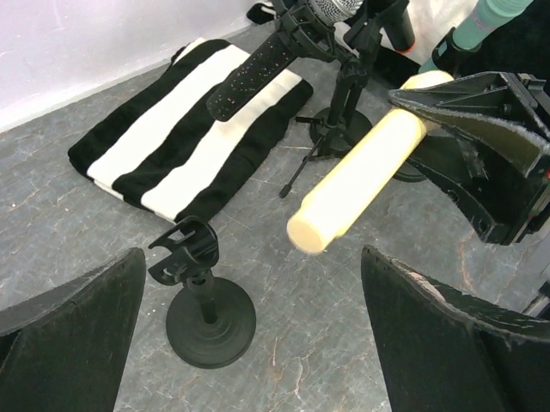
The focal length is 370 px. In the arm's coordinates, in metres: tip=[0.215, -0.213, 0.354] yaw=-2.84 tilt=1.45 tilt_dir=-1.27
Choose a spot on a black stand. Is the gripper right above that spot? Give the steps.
Black stand: pixel (211, 312)
Going straight down, the gripper lands at: (245, 379)
Gap right in the image ~ -0.040 m
Gap up in the image ~ 0.064 m
Image right, in the arm's axes = (cos(yaw), sin(yaw)) = (cos(-2.84), sin(-2.84)) = (-0.955, -0.297)
Image up, in the arm's axes = (-sin(yaw), cos(yaw)) = (0.297, -0.955)
Move = gap right * image right + gap up * image up = -0.040 * (-0.955, -0.297) + 0.064 * (0.297, -0.955) = (0.057, -0.049) m
New position = tip + move = (0.215, -0.213) + (0.057, -0.049) = (0.272, -0.262) m
Length of the move = sqrt(0.057**2 + (-0.049)**2) = 0.075 m
Lined up (within 0.02 m)? 0.075 >= 0.02, so no
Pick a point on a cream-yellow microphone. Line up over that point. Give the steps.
Cream-yellow microphone: pixel (338, 199)
Going straight down, the gripper lands at: (245, 379)
Gap right in the image ~ 0.050 m
Gap up in the image ~ 0.054 m
Image right, in the arm's axes = (cos(yaw), sin(yaw)) = (cos(-2.84), sin(-2.84)) = (-0.955, -0.297)
Image up, in the arm's axes = (-sin(yaw), cos(yaw)) = (0.297, -0.955)
Move = gap right * image right + gap up * image up = 0.050 * (-0.955, -0.297) + 0.054 * (0.297, -0.955) = (-0.032, -0.066) m
New position = tip + move = (0.215, -0.213) + (-0.032, -0.066) = (0.183, -0.279) m
Length of the move = sqrt((-0.032)**2 + (-0.066)**2) = 0.073 m
Already lined up (within 0.02 m)? 0.073 >= 0.02, so no
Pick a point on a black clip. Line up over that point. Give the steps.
Black clip: pixel (193, 257)
Going straight down, the gripper lands at: (245, 379)
Gap right in the image ~ -0.041 m
Gap up in the image ~ 0.055 m
Image right, in the arm's axes = (cos(yaw), sin(yaw)) = (cos(-2.84), sin(-2.84)) = (-0.955, -0.297)
Image up, in the arm's axes = (-sin(yaw), cos(yaw)) = (0.297, -0.955)
Move = gap right * image right + gap up * image up = -0.041 * (-0.955, -0.297) + 0.055 * (0.297, -0.955) = (0.055, -0.040) m
New position = tip + move = (0.215, -0.213) + (0.055, -0.040) = (0.270, -0.253) m
Length of the move = sqrt(0.055**2 + (-0.040)**2) = 0.068 m
Already lined up (within 0.02 m)? 0.068 >= 0.02, so no
